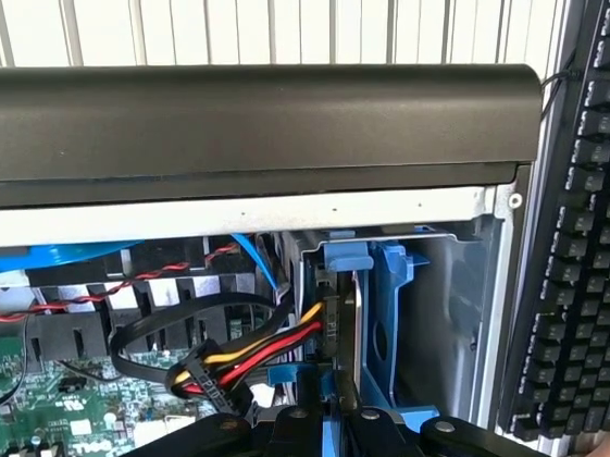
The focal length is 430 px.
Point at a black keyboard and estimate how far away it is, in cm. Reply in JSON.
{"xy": [571, 383], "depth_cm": 35.3}
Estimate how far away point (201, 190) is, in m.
0.128
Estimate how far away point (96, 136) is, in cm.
11.9
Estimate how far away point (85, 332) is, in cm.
21.4
